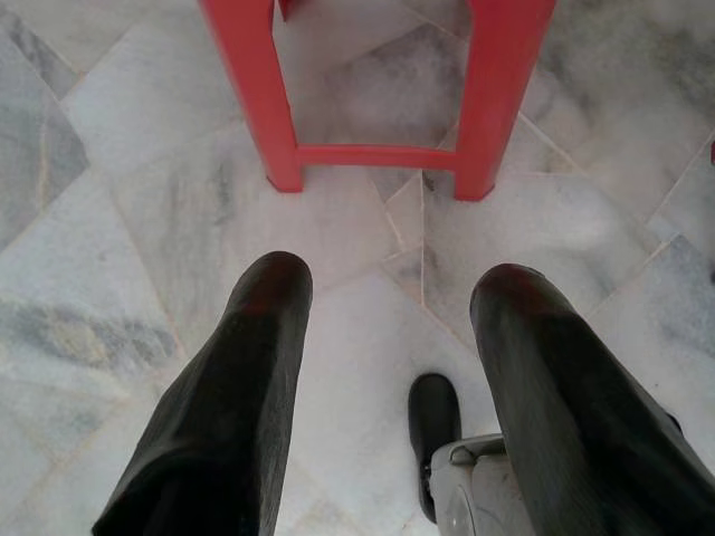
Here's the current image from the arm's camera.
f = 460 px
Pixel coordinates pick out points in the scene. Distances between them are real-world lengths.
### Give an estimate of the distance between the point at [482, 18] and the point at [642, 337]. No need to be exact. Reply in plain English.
Straight-line distance, the point at [482, 18] to the point at [642, 337]: 51 centimetres.

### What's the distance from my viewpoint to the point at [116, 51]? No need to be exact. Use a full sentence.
From the lens, the point at [116, 51] is about 74 centimetres away.

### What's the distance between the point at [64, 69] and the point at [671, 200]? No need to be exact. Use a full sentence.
The vector from the point at [64, 69] to the point at [671, 200] has a length of 97 centimetres.

